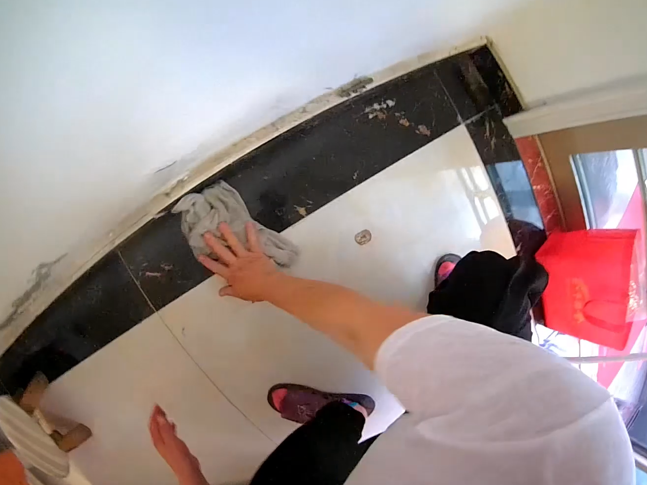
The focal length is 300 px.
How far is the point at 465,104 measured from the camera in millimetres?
629

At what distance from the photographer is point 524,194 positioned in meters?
0.88

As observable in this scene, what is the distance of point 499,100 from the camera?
62.3 centimetres

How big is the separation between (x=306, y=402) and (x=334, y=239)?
0.36m

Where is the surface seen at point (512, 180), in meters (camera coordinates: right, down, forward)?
(0.663, -0.209, 0.894)

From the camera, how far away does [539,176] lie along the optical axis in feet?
2.29

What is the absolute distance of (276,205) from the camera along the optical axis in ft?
1.87

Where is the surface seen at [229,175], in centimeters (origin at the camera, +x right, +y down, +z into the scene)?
(-17.8, -12.5, 54.2)

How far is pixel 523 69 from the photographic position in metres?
0.50

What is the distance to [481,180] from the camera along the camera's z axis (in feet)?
3.44

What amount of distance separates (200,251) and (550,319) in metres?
0.94

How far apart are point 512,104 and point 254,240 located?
2.257 ft

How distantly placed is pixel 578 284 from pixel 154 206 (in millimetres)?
1013

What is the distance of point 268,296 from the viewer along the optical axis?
0.46 metres

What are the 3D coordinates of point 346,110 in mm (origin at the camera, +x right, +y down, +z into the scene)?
(47, -266, 567)

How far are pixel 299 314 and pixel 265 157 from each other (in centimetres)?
30.7

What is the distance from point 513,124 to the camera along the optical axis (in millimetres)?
618
